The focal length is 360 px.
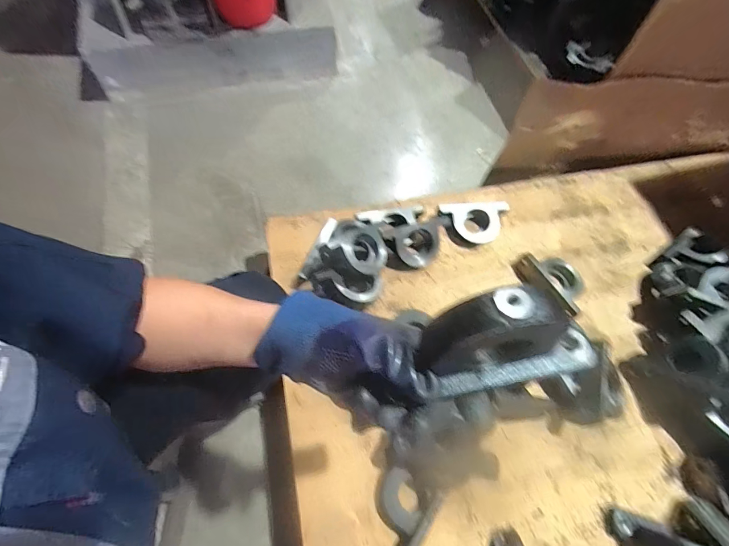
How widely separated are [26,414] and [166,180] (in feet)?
3.280

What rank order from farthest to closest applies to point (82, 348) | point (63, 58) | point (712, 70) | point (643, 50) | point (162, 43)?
point (63, 58) → point (162, 43) → point (712, 70) → point (643, 50) → point (82, 348)

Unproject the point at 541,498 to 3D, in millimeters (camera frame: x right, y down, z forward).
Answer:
(284, 365, 577)

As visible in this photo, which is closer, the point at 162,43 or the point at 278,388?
the point at 278,388

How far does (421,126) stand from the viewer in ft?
3.788

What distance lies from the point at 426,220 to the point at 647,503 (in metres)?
0.619

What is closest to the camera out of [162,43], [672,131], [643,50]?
[643,50]

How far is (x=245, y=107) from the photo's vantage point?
112.8 centimetres

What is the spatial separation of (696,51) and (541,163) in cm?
32.6

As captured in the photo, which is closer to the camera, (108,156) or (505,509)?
(505,509)

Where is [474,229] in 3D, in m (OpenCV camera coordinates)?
(0.238, -0.094, 0.797)

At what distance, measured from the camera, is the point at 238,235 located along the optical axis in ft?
3.125

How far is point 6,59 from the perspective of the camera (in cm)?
115.2

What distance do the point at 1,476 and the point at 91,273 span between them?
13.7 centimetres

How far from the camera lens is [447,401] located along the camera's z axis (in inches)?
10.09

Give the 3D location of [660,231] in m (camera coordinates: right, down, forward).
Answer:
(0.671, -0.094, 0.837)

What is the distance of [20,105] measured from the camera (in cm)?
113.6

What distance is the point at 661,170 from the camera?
92.4 cm

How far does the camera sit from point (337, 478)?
0.572 meters

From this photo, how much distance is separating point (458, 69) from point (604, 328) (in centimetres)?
96.4

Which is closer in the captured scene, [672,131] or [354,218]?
[354,218]

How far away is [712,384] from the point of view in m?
0.596

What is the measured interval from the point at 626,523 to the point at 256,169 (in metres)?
1.107
